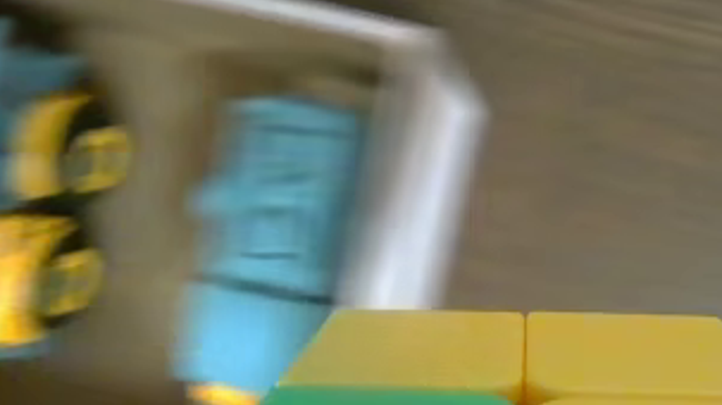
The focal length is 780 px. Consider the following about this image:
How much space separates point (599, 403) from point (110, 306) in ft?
0.812

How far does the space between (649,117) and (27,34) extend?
20.9 centimetres

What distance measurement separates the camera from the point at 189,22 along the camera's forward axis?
235mm

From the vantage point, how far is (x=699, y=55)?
25.0 centimetres

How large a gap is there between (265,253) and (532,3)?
131mm

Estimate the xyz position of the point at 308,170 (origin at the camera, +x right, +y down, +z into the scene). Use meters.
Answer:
(-0.013, -0.009, 0.210)

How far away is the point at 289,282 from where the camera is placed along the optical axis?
0.209m

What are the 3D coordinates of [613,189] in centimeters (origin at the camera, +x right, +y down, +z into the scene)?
(8.7, -0.5, 25.6)

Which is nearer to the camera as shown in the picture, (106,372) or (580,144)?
(580,144)

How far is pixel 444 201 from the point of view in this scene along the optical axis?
0.266m

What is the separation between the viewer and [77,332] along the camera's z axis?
30.1 cm

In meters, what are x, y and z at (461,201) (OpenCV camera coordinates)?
(0.036, 0.000, 0.270)

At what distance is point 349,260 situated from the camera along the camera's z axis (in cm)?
21.3

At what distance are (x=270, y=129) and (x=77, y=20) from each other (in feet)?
0.409

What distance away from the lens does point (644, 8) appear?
0.256 m

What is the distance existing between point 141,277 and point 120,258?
1.1 cm

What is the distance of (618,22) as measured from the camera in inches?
10.15

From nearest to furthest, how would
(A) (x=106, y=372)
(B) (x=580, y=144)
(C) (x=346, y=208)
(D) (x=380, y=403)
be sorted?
(D) (x=380, y=403) → (C) (x=346, y=208) → (B) (x=580, y=144) → (A) (x=106, y=372)

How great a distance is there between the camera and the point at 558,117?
262 mm

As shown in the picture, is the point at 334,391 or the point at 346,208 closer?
the point at 334,391

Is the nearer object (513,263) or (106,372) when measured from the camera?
(513,263)

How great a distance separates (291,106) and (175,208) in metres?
0.099

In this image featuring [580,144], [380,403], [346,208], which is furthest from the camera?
[580,144]
